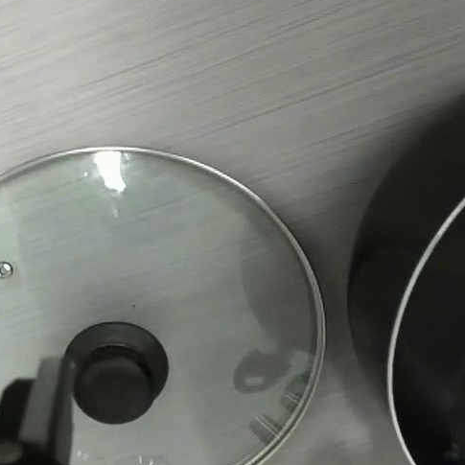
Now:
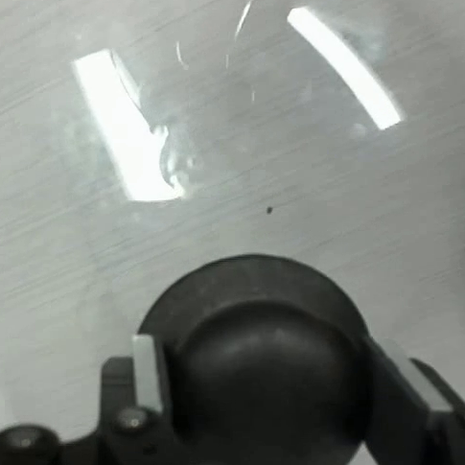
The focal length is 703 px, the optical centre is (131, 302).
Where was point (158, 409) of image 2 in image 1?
on the gripper
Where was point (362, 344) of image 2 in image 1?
on the gripper
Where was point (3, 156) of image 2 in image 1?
out of view
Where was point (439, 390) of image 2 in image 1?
on the gripper
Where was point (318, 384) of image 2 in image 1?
moved
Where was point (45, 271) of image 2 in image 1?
out of view
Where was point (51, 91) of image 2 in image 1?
out of view
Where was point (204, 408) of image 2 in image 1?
moved
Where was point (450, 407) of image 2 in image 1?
on the gripper
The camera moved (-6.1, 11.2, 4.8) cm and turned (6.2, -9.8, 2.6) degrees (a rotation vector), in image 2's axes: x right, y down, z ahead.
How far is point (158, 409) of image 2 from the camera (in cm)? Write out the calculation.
Same point in image 1: it moves with the camera, so can't triangulate
Depth ≈ 13.0 cm
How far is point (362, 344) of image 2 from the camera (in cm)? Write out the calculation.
Same point in image 1: it moves with the camera, so can't triangulate
Depth ≈ 16.0 cm
